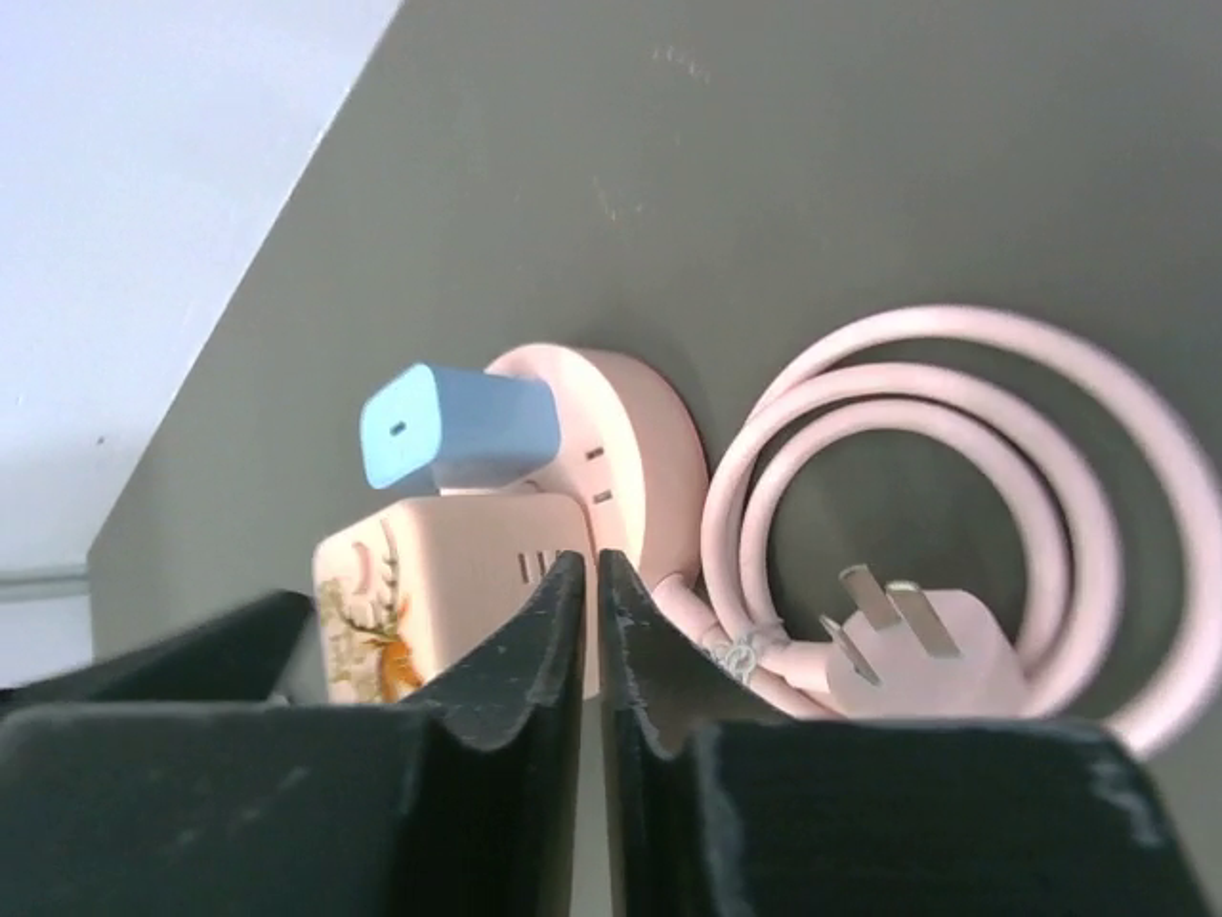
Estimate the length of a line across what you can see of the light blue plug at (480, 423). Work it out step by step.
Actual size ≈ 6.0 cm
Endpoints: (359, 434), (555, 417)
Size in pixels = √((555 − 359)² + (434 − 417)²) = 197 px
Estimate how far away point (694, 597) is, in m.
0.21
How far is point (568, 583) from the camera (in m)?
0.12
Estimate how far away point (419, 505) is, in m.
0.18
